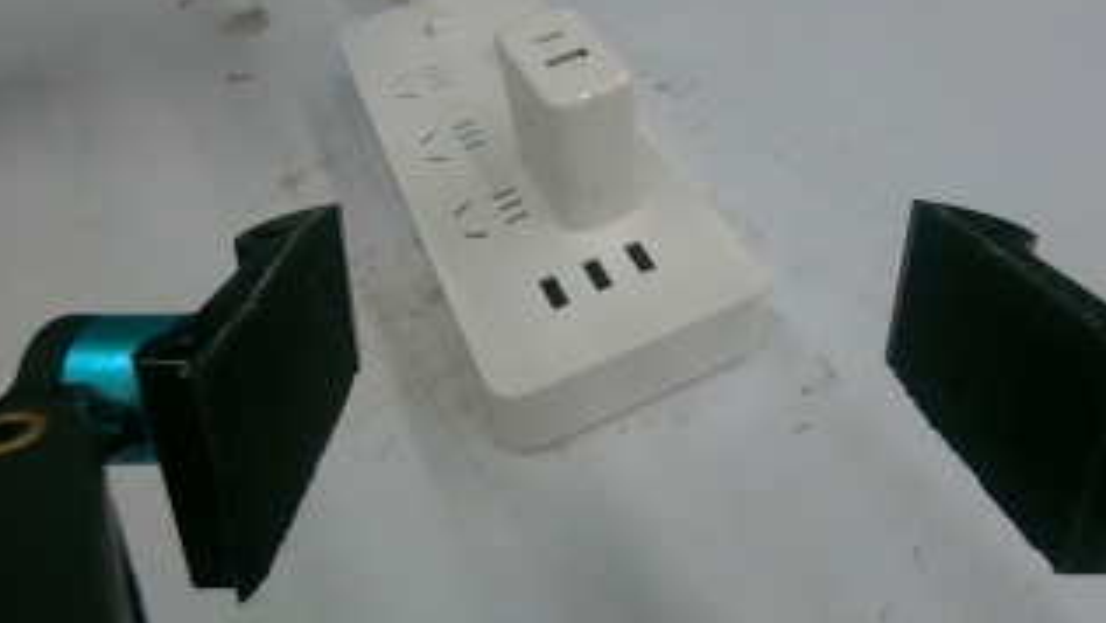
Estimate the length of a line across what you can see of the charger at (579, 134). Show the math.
Physical size ≈ 6.7 cm
Endpoints: (551, 8), (601, 227)
Apparent size = √((601 − 551)² + (227 − 8)²) = 225 px
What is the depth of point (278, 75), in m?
0.369
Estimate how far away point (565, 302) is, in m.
0.218
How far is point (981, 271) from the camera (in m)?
0.092
